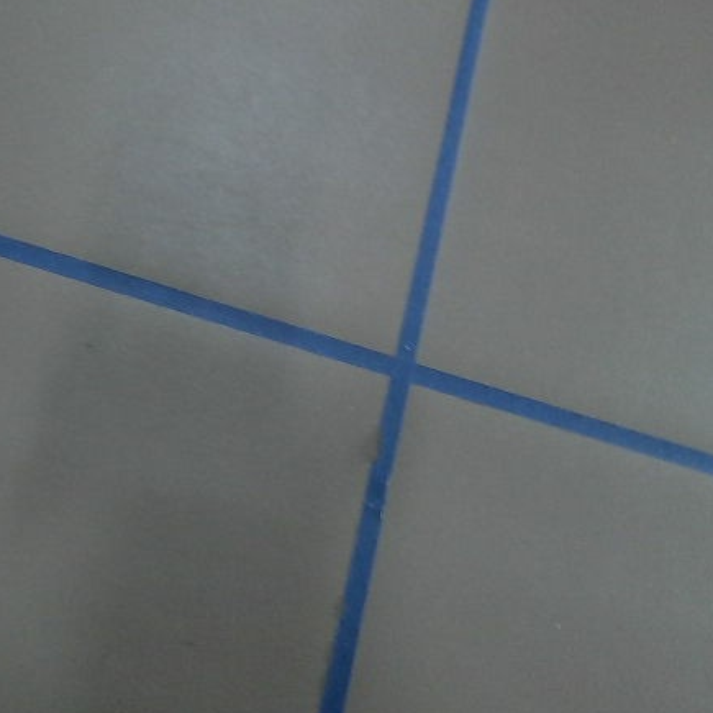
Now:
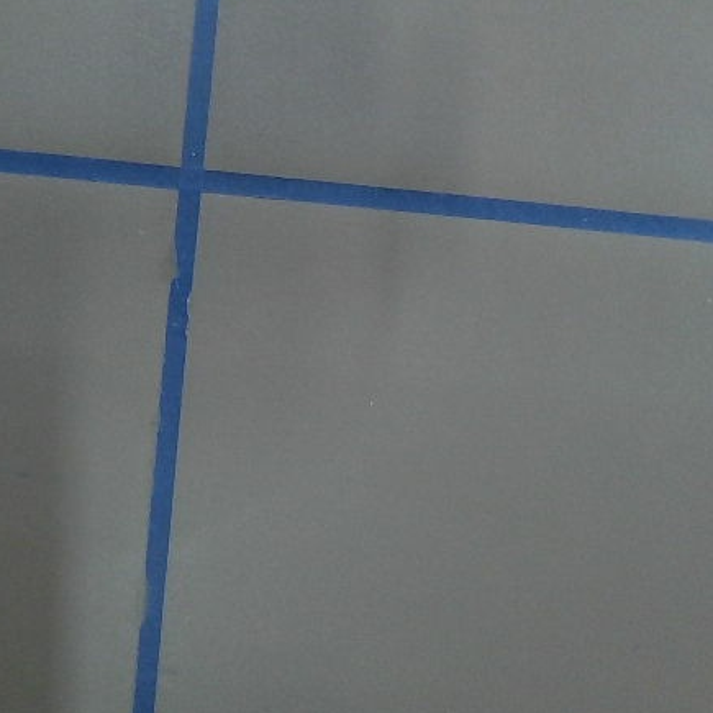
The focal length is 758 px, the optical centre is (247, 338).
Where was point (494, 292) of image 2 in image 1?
[678, 533]
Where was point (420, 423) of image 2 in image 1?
[607, 661]
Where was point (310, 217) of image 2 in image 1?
[510, 426]
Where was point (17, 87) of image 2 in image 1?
[260, 258]
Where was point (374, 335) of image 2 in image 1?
[564, 555]
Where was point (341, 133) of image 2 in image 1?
[542, 356]
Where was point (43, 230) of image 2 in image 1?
[259, 387]
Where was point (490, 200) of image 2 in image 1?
[673, 444]
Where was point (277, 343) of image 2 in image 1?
[470, 545]
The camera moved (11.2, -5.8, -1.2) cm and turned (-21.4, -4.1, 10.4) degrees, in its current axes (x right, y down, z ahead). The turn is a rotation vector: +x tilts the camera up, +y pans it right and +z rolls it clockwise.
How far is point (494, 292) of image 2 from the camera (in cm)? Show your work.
Match in image 1: (678, 533)
Lens distortion: small
With the camera's turn undone = (678, 533) rotated by (21.4, 4.1, -10.4) degrees = (753, 160)
Shift in x = 753 − 494 = 259 px
Pixels from centre = 753 − 247 = 506 px
Depth = (focal length × move right − pixels from centre × move ahead) / shift = (758 × 11.2 − 506 × (-1.2)) / 259 = (8489.6 − (-607.2)) / 259 = 9096.8 / 259 = 35.1 cm
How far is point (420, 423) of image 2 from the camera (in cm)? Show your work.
Match in image 1: (607, 661)
Lens distortion: small
With the camera's turn undone = (607, 661) rotated by (21.4, 4.1, -10.4) degrees = (675, 297)
Shift in x = 675 − 420 = 255 px
Pixels from centre = 675 − 247 = 428 px
Depth = (focal length × move right − pixels from centre × move ahead) / shift = (758 × 11.2 − 428 × (-1.2)) / 255 = (8489.6 − (-513.6)) / 255 = 9003.2 / 255 = 35.3 cm
